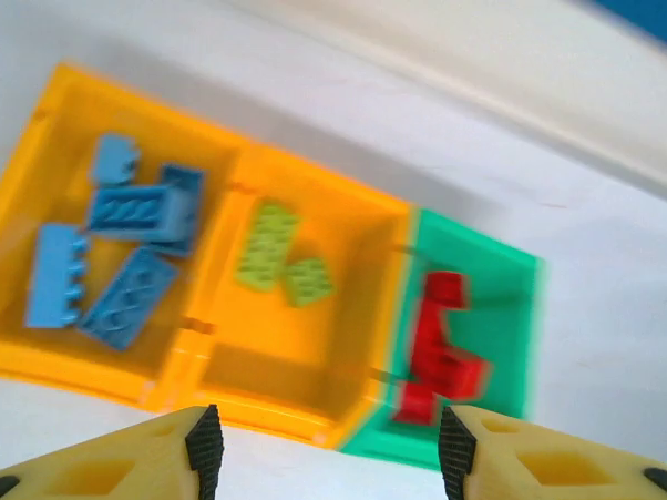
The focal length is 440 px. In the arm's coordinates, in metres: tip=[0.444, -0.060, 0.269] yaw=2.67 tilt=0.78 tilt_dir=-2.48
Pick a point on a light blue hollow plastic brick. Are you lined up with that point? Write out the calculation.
Light blue hollow plastic brick: at (123, 309)
Spot straight below the gripper: (206, 393)
Offset right in the image ~ -0.053 m
Offset up in the image ~ 0.051 m
Image right, in the arm's axes = (cos(yaw), sin(yaw)) = (cos(2.67), sin(2.67)) = (-0.891, 0.454)
Image up, in the arm's axes = (-sin(yaw), cos(yaw)) = (-0.454, -0.891)
Move = offset right * image right + offset up * image up = -0.053 * (-0.891, 0.454) + 0.051 * (-0.454, -0.891) = (0.024, -0.070) m
New position = tip + move = (0.444, -0.060) + (0.024, -0.070) = (0.468, -0.130) m
Length of the move = sqrt(0.024**2 + (-0.070)**2) = 0.074 m
Lined up (within 0.02 m)? 0.074 >= 0.02, so no
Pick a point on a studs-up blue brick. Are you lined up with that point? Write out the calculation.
Studs-up blue brick: at (57, 291)
Spot straight below the gripper: (206, 393)
Offset right in the image ~ -0.091 m
Offset up in the image ~ 0.061 m
Image right, in the arm's axes = (cos(yaw), sin(yaw)) = (cos(2.67), sin(2.67)) = (-0.891, 0.454)
Image up, in the arm's axes = (-sin(yaw), cos(yaw)) = (-0.454, -0.891)
Move = offset right * image right + offset up * image up = -0.091 * (-0.891, 0.454) + 0.061 * (-0.454, -0.891) = (0.053, -0.096) m
New position = tip + move = (0.444, -0.060) + (0.053, -0.096) = (0.497, -0.156) m
Length of the move = sqrt(0.053**2 + (-0.096)**2) = 0.110 m
Lined up (within 0.02 m)? 0.110 >= 0.02, so no
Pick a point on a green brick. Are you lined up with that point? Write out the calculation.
Green brick: at (275, 224)
Spot straight below the gripper: (206, 393)
Offset right in the image ~ 0.046 m
Offset up in the image ~ 0.121 m
Image right, in the arm's axes = (cos(yaw), sin(yaw)) = (cos(2.67), sin(2.67)) = (-0.891, 0.454)
Image up, in the arm's axes = (-sin(yaw), cos(yaw)) = (-0.454, -0.891)
Move = offset right * image right + offset up * image up = 0.046 * (-0.891, 0.454) + 0.121 * (-0.454, -0.891) = (-0.096, -0.087) m
New position = tip + move = (0.444, -0.060) + (-0.096, -0.087) = (0.348, -0.147) m
Length of the move = sqrt((-0.096)**2 + (-0.087)**2) = 0.130 m
Lined up (within 0.02 m)? 0.130 >= 0.02, so no
